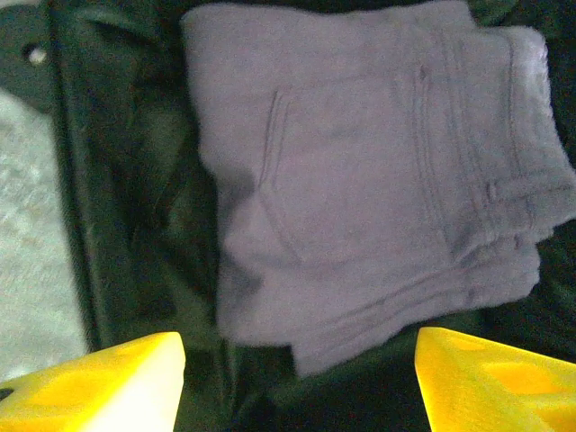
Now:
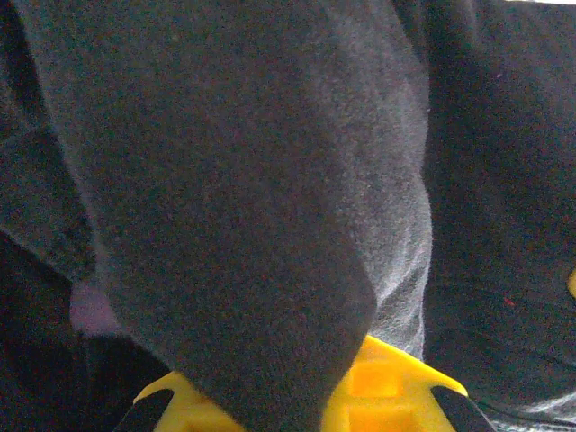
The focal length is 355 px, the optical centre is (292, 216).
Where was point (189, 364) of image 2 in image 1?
on the gripper
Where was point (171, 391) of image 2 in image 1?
on the gripper
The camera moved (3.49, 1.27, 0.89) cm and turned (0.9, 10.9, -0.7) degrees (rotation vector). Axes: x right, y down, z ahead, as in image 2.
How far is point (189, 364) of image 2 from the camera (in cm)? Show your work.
In image 1: it moves with the camera, so can't triangulate
Depth ≈ 6.0 cm
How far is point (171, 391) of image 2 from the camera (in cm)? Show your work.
In image 1: it moves with the camera, so can't triangulate
Depth ≈ 6.2 cm
